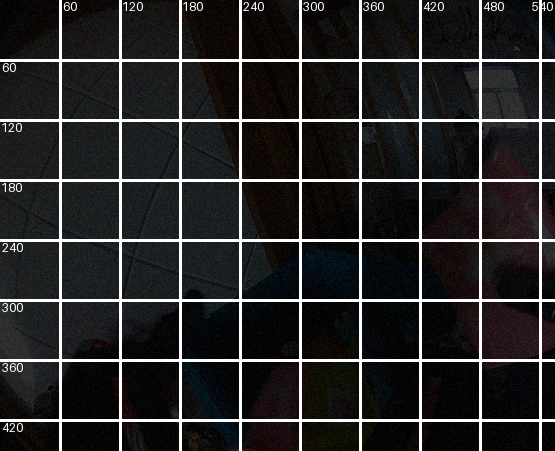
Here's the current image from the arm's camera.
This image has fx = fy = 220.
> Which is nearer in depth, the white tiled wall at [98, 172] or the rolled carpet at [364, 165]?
the white tiled wall
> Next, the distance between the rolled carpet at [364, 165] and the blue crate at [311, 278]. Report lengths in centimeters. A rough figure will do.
approx. 75 cm
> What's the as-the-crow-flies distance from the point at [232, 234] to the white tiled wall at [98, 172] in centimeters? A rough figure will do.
approx. 52 cm
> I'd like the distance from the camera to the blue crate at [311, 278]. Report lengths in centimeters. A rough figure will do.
approx. 57 cm
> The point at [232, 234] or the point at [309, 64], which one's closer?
the point at [232, 234]
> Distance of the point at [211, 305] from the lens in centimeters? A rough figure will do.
approx. 73 cm
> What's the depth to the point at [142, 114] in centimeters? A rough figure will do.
approx. 55 cm
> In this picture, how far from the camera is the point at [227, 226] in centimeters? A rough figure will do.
approx. 77 cm
